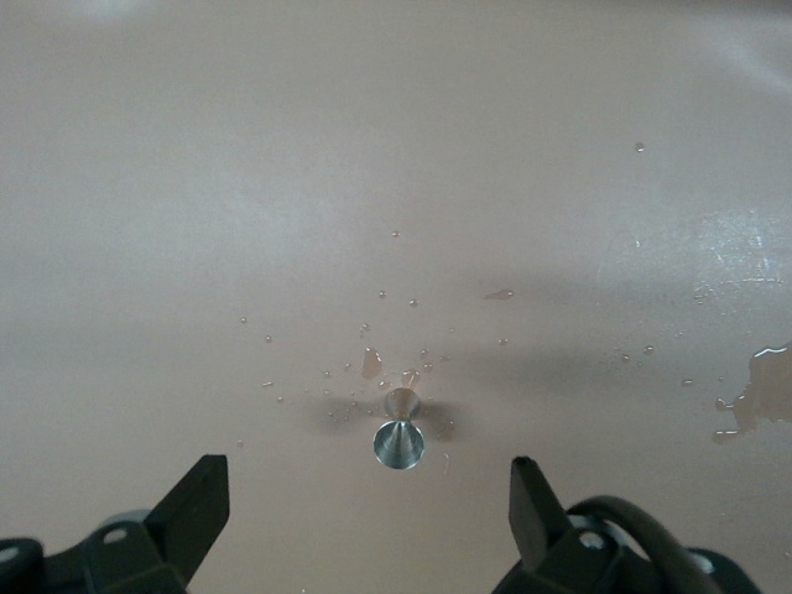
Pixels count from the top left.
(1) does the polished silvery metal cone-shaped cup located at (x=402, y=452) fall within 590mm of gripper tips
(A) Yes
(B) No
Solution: A
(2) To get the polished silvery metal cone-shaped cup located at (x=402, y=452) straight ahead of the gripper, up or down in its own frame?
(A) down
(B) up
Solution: A
